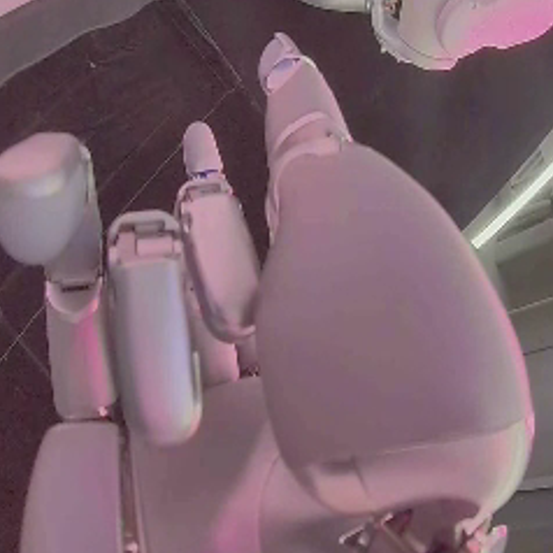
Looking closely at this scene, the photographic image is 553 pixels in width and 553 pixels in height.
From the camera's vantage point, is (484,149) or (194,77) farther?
(484,149)

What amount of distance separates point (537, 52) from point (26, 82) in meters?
1.577

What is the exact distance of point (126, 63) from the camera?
2.144 feet

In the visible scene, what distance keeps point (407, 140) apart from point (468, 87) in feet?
0.883

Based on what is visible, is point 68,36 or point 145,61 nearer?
point 68,36

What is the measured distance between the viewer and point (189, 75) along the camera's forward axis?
0.761m

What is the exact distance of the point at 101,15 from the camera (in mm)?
243

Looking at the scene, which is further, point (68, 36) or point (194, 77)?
point (194, 77)

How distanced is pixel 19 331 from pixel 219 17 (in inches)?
32.69

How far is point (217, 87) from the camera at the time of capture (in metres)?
0.815

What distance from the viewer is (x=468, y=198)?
3.634 feet

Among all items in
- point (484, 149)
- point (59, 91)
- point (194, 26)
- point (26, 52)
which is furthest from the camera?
point (484, 149)

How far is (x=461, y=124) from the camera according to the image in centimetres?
93.6

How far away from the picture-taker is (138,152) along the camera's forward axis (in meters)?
0.710

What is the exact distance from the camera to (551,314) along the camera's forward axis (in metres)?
2.215

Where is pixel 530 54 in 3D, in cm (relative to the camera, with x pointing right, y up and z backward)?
(92.4, 58.5, -76.5)

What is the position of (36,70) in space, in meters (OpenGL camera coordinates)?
(-0.556, 0.335, -0.519)

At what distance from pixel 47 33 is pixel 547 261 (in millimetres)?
3379

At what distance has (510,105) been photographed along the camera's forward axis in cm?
88.2

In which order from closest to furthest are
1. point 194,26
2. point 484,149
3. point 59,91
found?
point 59,91, point 194,26, point 484,149

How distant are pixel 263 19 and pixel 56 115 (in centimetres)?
59.8

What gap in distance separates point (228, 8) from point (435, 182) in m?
0.885

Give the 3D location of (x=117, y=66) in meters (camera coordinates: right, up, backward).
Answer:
(-0.403, 0.395, -0.639)
